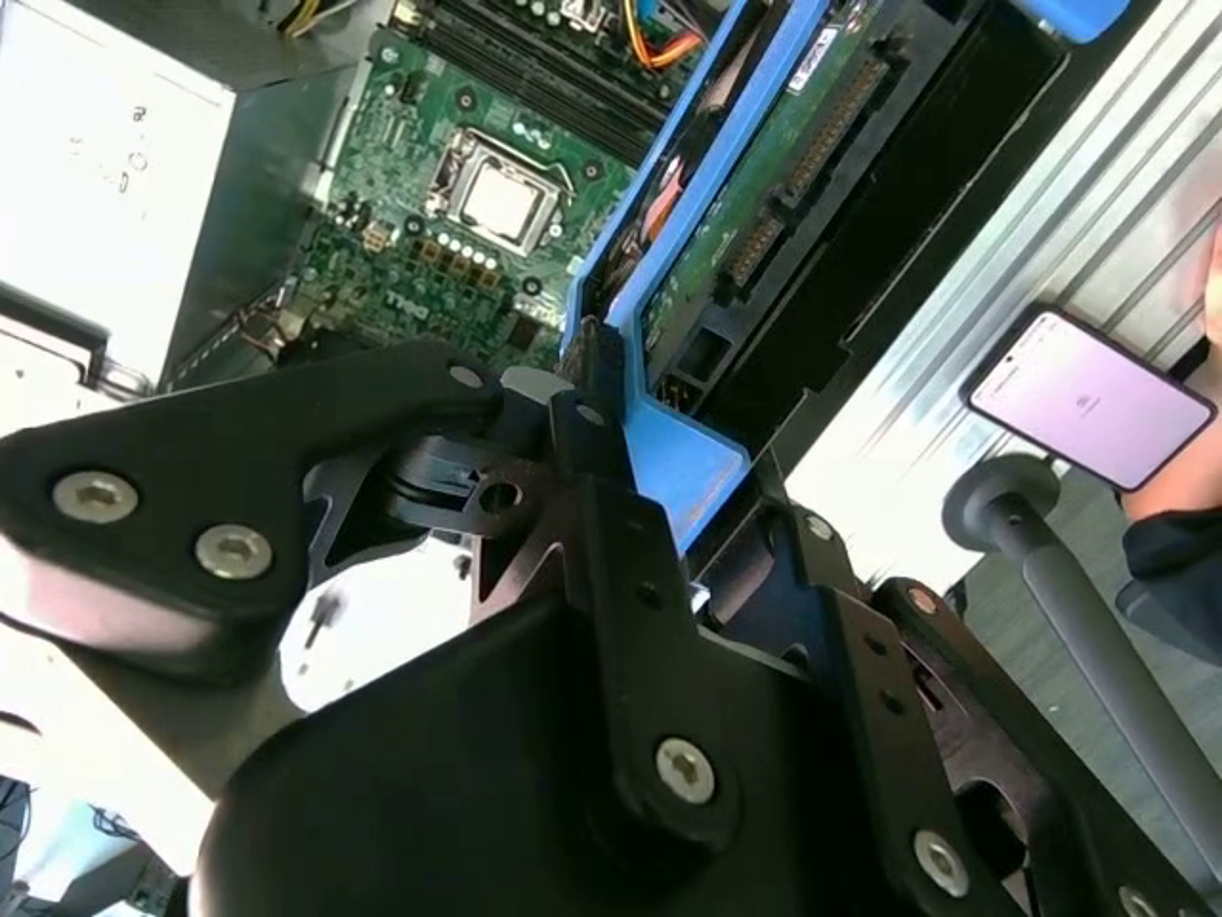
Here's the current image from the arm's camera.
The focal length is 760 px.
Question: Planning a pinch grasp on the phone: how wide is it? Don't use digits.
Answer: Three inches.

